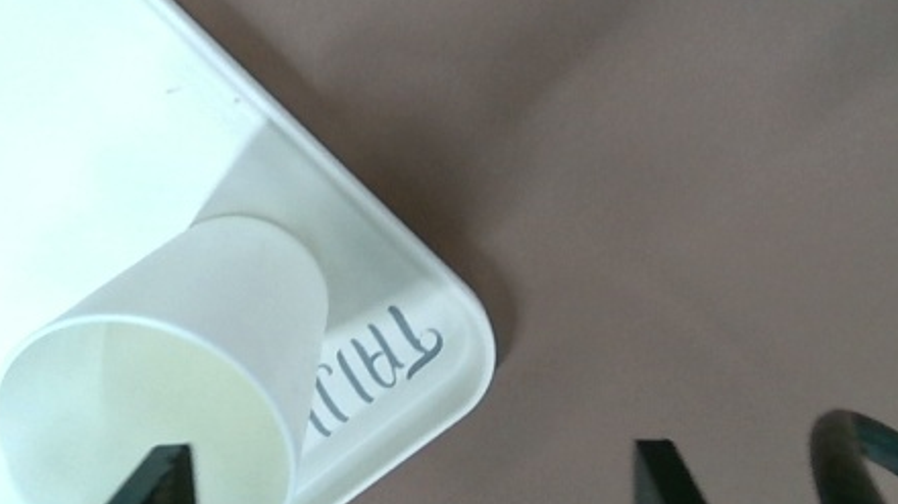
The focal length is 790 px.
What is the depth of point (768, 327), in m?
0.263
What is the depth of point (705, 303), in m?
0.261
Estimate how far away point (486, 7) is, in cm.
23.3
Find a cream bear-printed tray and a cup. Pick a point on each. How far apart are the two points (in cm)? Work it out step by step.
Cream bear-printed tray: pixel (23, 121), depth ≈ 25.1 cm
Cup: pixel (105, 400), depth ≈ 21.8 cm
Offset in the image plane ≈ 9.0 cm
Depth offset = 25.1 - 21.8 = 3.3 cm
Total distance = √(offset in the image plane² + depth offset²) = √(9.0² + 3.3²) = 9.6 cm
